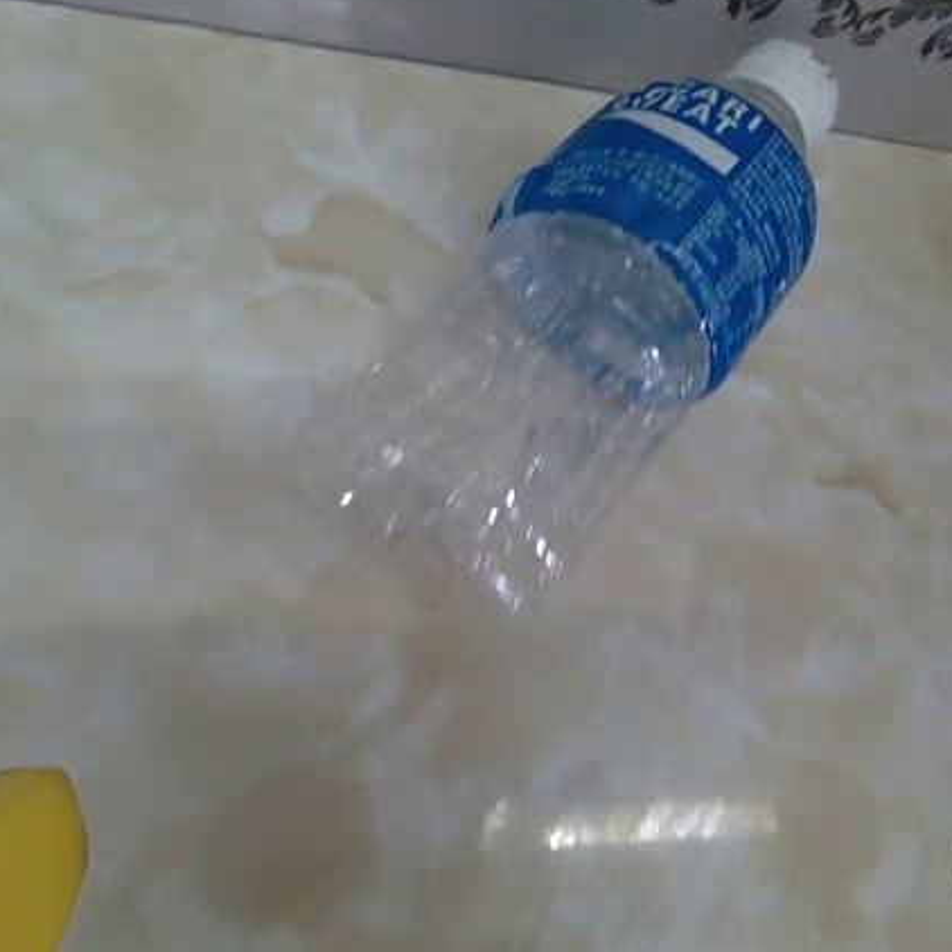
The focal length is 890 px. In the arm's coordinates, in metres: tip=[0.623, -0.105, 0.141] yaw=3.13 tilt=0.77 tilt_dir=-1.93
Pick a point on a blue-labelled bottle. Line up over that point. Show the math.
Blue-labelled bottle: at (601, 332)
Going straight down, the gripper lands at: (363, 770)
Error right in the picture ≈ 0.042 m
Error up in the picture ≈ 0.095 m
Picture right, in the arm's axes = (cos(yaw), sin(yaw)) = (cos(3.13), sin(3.13)) = (-1.000, 0.012)
Picture up, in the arm's axes = (-sin(yaw), cos(yaw)) = (-0.012, -1.000)
Move = error right * picture right + error up * picture up = 0.042 * (-1.000, 0.012) + 0.095 * (-0.012, -1.000) = (-0.043, -0.094) m
Goal = tip + move = (0.623, -0.105) + (-0.043, -0.094) = (0.580, -0.199) m
Distance to move = sqrt((-0.043)^2 + (-0.094)^2) = 0.103 m
Lined up before moving (within 0.02 m)? 0.103 >= 0.02, so no
